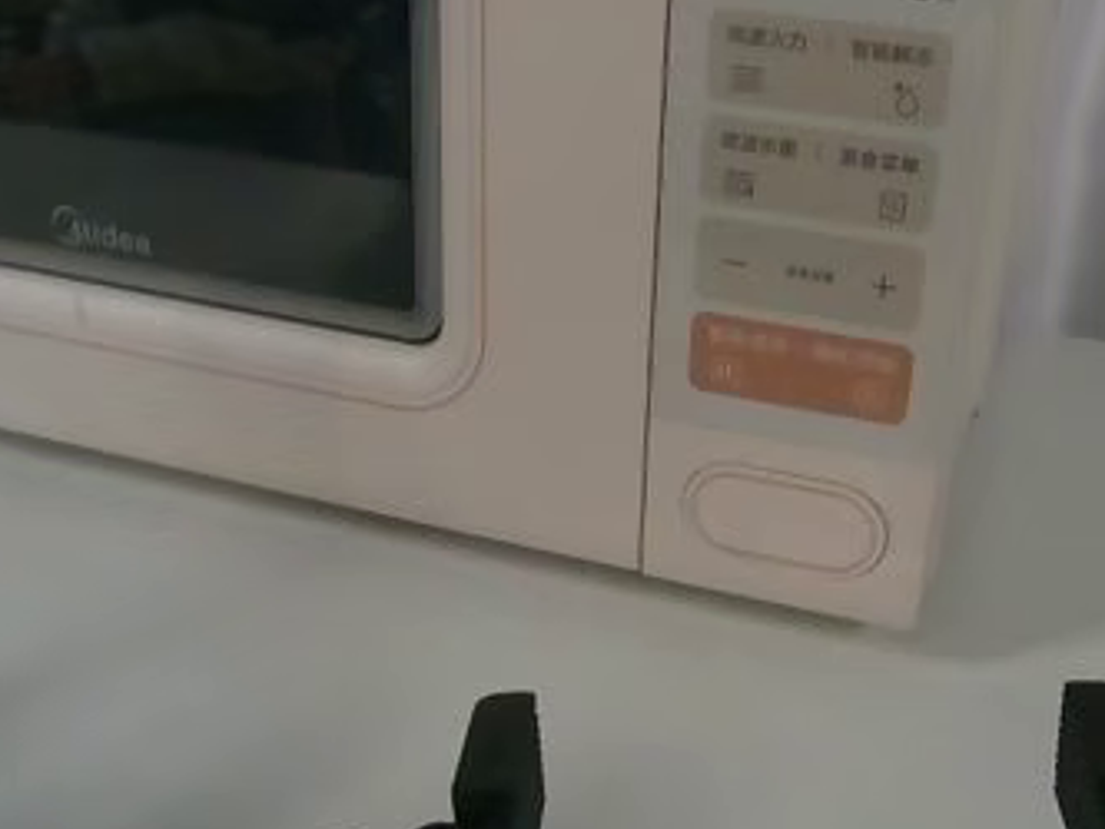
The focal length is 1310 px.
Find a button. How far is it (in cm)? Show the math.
Position in the image: (758, 515)
Endpoints: (684, 497), (885, 540)
Size in pixels = sqrt((885 - 684)**2 + (540 - 497)**2) = 206 px
True size ~ 5.6 cm
Distance = focal length * true size / size in pixels = 1310 * 5.6 / 206 = 35.6 cm
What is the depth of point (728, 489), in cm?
35.8
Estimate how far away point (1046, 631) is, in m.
0.390
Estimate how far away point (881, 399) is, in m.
0.336
